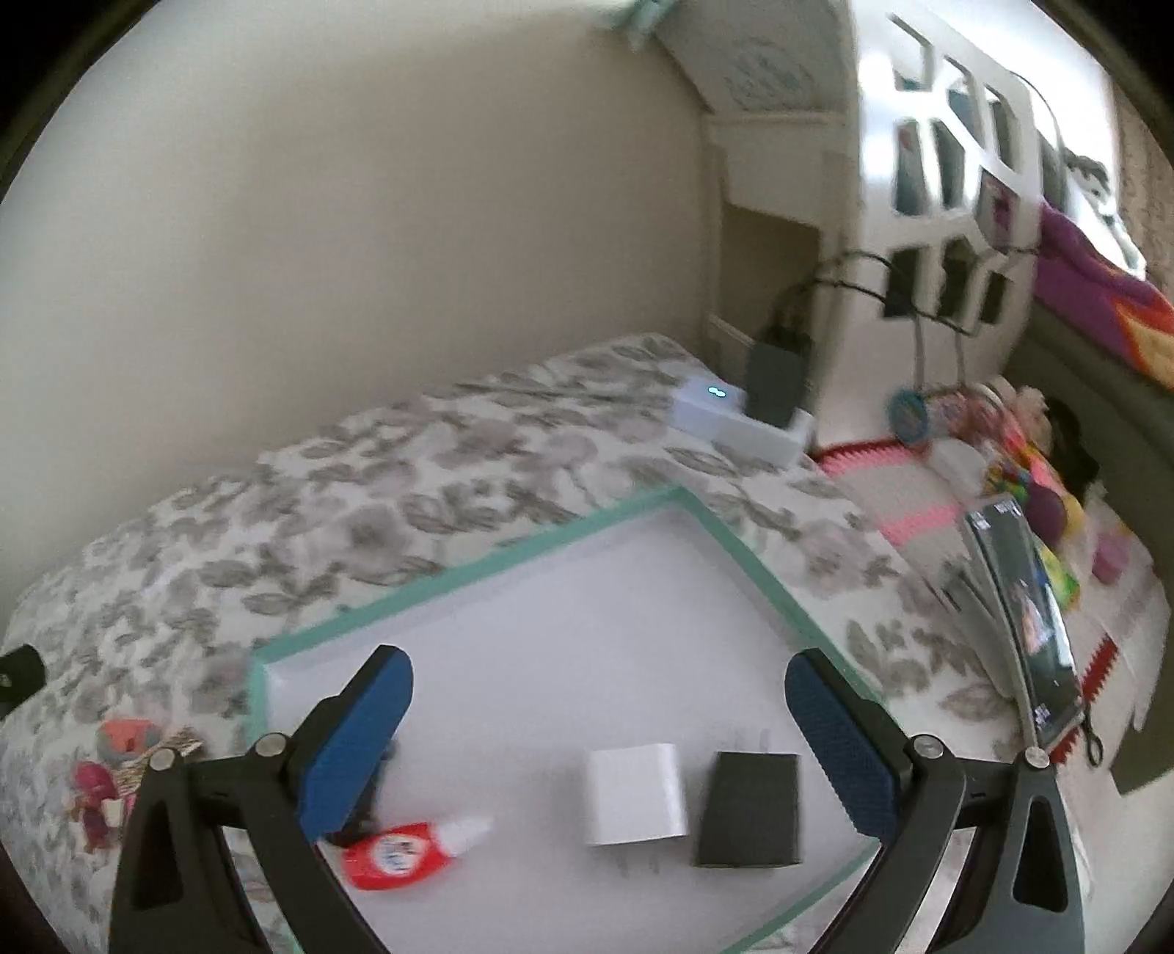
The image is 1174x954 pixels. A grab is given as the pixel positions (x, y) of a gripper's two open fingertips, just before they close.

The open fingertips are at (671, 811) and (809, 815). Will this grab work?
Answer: No

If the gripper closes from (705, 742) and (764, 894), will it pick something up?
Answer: Yes

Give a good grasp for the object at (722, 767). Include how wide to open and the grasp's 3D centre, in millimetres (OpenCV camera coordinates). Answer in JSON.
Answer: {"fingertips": [[720, 738], [766, 892]], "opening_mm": 81, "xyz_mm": [66, 132, 161]}

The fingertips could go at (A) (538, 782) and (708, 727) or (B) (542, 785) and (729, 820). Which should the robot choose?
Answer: A

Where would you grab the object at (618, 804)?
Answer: [[628, 743], [634, 859]]

